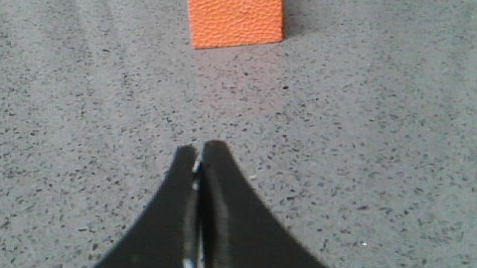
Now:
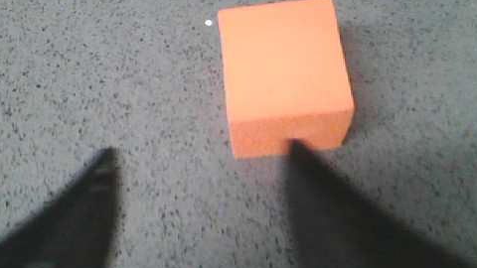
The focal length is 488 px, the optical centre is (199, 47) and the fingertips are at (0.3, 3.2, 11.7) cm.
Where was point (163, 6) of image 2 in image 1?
out of view
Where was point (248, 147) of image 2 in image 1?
[203, 23]
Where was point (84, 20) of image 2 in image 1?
out of view
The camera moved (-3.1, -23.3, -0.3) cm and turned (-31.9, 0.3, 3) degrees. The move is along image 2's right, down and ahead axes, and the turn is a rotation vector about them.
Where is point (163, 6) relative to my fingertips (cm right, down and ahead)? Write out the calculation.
Same point in image 1: out of view, so can't triangulate
Depth ≈ 33.6 cm
Right of the camera = (x - centre x) × depth / focal length = (163 - 199) × 33.6 / 488 = -2.5 cm
Down from the camera = (y - centre y) × depth / focal length = (6 - 47) × 33.6 / 488 = -2.8 cm
Offset = (right, down, depth) - fingertips = (-2.5, -2.8, 33.6) - (0.3, 3.2, 11.7) = (-2.8, -6.0, 21.9) cm
Between the fingers? no
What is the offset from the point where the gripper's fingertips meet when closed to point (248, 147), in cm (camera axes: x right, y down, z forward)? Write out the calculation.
Same point in image 1: (203, 23)
Lens distortion: small
With the camera's turn undone = (203, 23) rotated by (31.9, -0.3, -3) degrees = (191, -291)
Shift in y = -291 - 147 = -438 px
Pixels from centre = -291 - 47 = -338 px
Depth = (focal length × move down - pixels from centre × move ahead) / shift = (488 × (-23.3) - (-338) × (-0.3)) / (-438) = (-11370.4 - 101.4) / (-438) = -11471.8 / (-438) = 26.2 cm
Right of the camera = (x - centre x) × depth / focal length = (248 - 199) × 26.2 / 488 = 2.6 cm
Down from the camera = (y - centre y) × depth / focal length = (147 - 47) × 26.2 / 488 = 5.4 cm
Offset = (right, down, depth) - fingertips = (2.6, 5.4, 26.2) - (0.3, 3.2, 11.7) = (2.3, 2.2, 14.5) cm
Between the fingers? no
